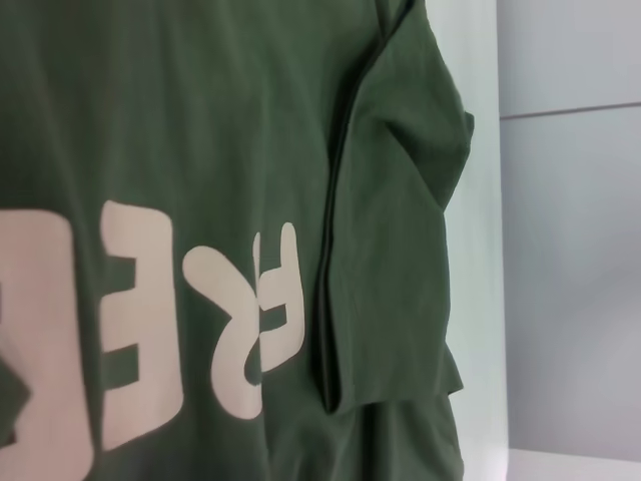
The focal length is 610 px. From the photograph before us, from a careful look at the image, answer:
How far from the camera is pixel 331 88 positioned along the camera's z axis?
238mm

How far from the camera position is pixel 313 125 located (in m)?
0.223

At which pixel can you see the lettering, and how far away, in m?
(255, 321), 0.180 m

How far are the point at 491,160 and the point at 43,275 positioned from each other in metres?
0.560

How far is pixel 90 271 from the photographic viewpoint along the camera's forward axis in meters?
0.121

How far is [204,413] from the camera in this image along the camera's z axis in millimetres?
157

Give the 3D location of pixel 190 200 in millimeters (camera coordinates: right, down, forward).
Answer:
(-31, -11, 156)

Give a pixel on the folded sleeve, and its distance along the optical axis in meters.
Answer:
[396, 230], 0.275 meters

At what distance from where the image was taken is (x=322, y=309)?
0.736 ft

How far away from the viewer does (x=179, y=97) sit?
0.508 feet

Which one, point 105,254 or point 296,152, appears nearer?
point 105,254

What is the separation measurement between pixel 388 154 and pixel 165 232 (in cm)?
15.2

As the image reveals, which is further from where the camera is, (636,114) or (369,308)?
(636,114)

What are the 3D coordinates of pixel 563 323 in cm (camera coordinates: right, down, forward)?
(27.4, 8.6, 67.6)

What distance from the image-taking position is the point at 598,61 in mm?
649

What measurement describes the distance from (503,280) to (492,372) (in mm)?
146

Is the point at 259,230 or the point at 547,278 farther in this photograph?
the point at 547,278

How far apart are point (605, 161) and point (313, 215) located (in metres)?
0.533

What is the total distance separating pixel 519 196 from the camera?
69.1cm
